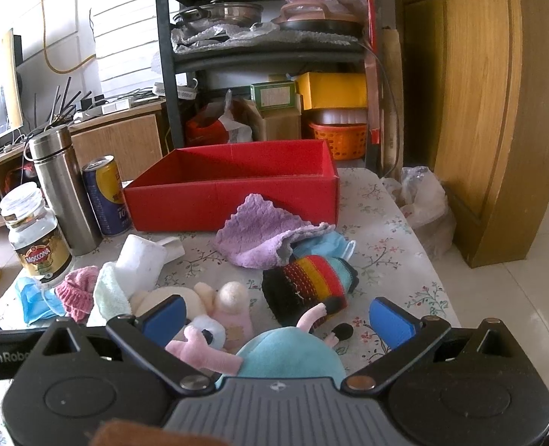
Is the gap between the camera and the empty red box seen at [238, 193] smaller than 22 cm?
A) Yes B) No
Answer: B
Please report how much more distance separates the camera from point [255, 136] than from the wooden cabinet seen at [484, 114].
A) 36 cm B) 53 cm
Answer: A
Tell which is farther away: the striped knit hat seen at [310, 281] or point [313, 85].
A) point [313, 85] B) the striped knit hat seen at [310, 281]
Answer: A
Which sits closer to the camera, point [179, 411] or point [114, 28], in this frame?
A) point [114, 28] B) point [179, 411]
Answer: B
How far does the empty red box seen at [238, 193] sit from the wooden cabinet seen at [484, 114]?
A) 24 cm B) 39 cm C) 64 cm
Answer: C
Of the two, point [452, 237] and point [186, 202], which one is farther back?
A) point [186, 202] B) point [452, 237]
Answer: B
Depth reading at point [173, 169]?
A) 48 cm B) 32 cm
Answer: A
